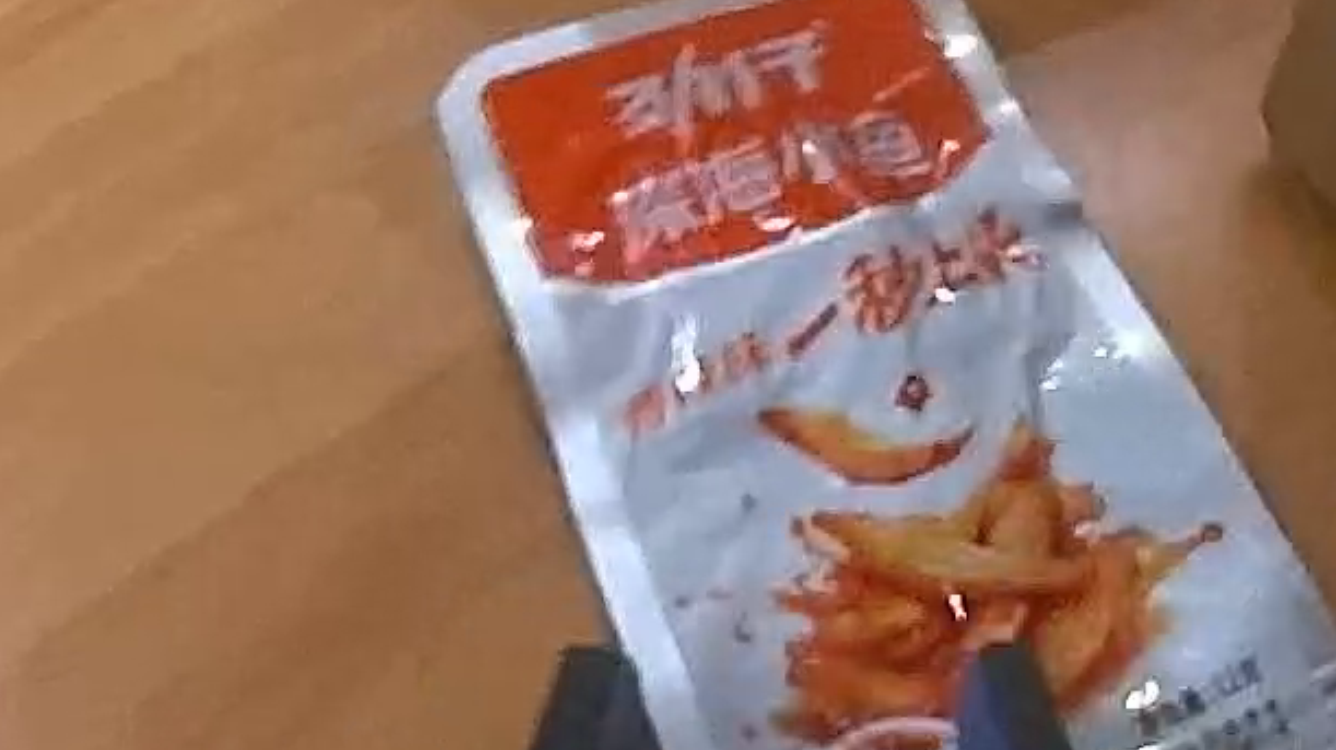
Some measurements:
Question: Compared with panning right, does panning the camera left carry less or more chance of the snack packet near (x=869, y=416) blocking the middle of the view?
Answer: Less

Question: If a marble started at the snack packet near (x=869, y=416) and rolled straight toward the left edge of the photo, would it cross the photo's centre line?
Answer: Yes

